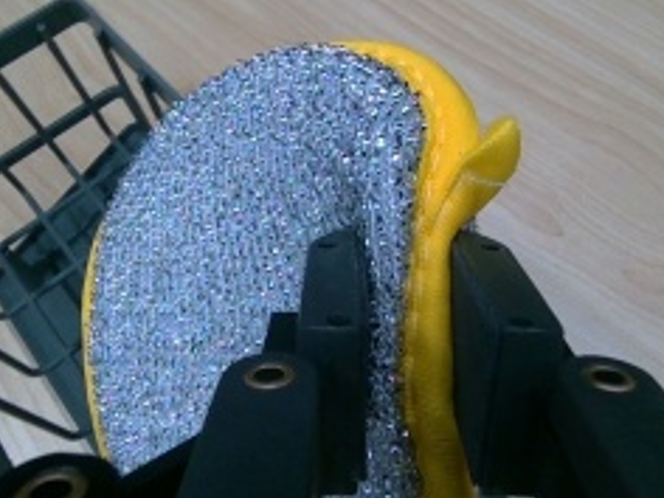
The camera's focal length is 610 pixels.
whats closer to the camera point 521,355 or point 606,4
Of point 521,355 and point 606,4, nearest the camera position is point 521,355.

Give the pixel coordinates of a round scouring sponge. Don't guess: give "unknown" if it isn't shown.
249,263

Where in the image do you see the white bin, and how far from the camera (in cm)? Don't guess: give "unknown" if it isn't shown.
unknown

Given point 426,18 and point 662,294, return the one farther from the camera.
Out of point 426,18 and point 662,294, the one further from the camera is point 426,18.

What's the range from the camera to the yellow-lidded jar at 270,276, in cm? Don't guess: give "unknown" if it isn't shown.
unknown

